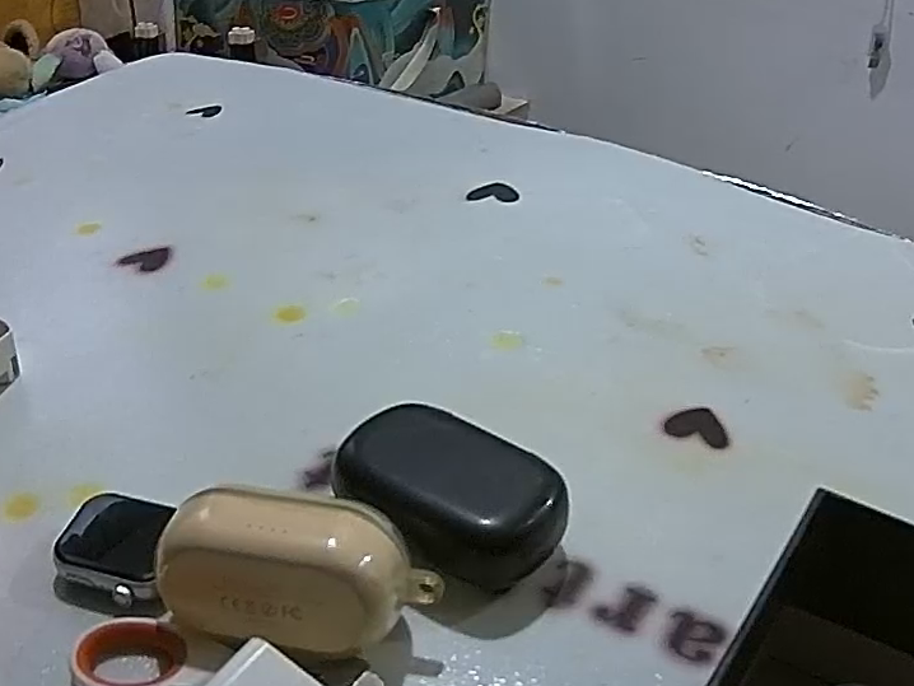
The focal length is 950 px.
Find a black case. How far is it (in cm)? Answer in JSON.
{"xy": [470, 499], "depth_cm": 28.9}
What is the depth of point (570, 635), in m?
0.290
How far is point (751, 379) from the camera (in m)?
0.400
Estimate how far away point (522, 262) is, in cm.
46.6
